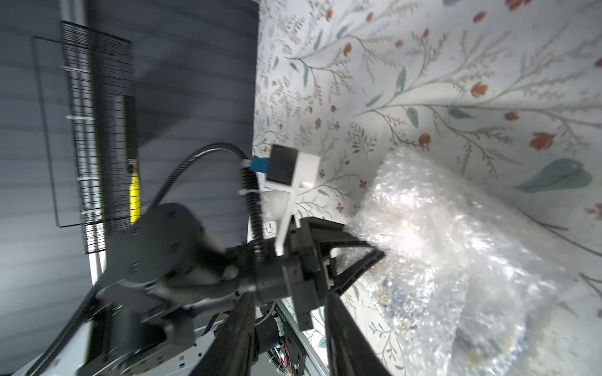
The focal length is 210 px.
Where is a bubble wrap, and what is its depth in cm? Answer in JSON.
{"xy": [461, 287], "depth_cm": 14.0}
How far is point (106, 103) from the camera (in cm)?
47.1
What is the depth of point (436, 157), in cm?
19.9
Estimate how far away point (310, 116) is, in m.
0.360
